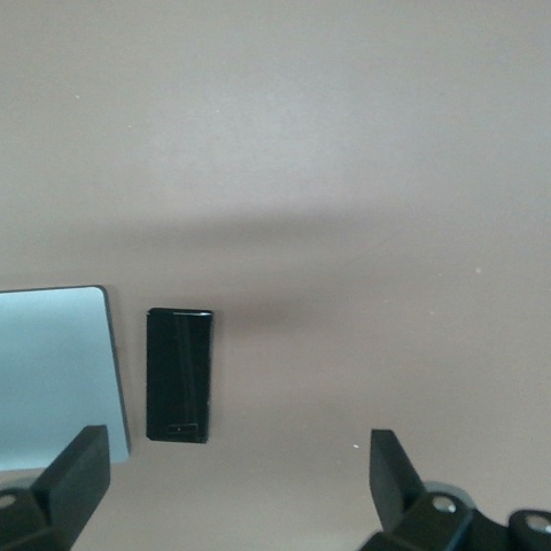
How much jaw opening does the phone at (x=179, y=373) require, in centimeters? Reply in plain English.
The span of the phone at (x=179, y=373) from edge to edge is 7.0 centimeters.
